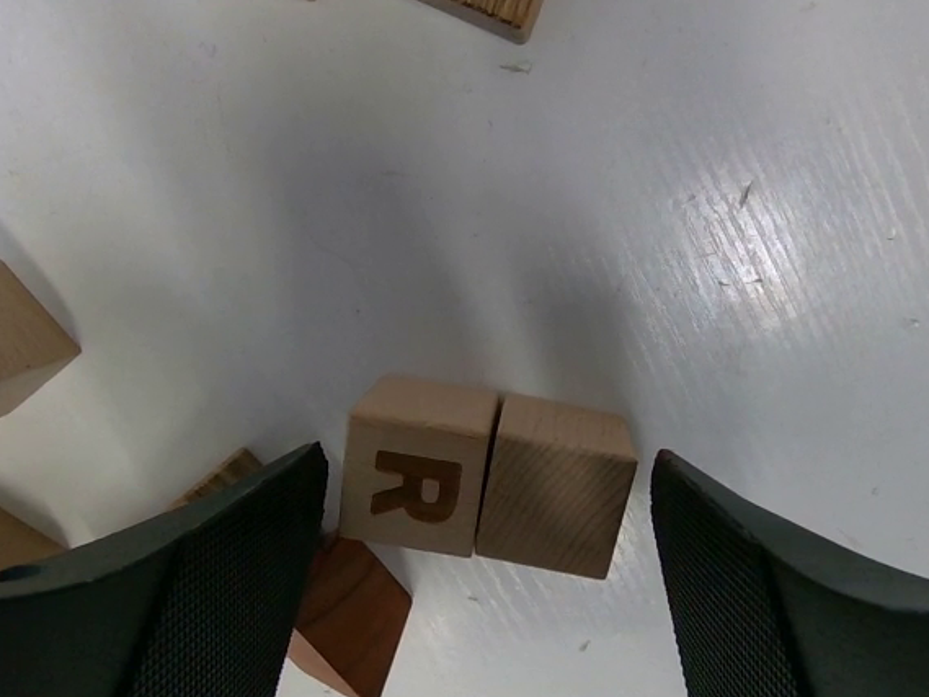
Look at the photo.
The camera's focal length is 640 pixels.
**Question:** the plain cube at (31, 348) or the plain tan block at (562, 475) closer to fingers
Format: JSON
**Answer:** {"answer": "plain tan block"}

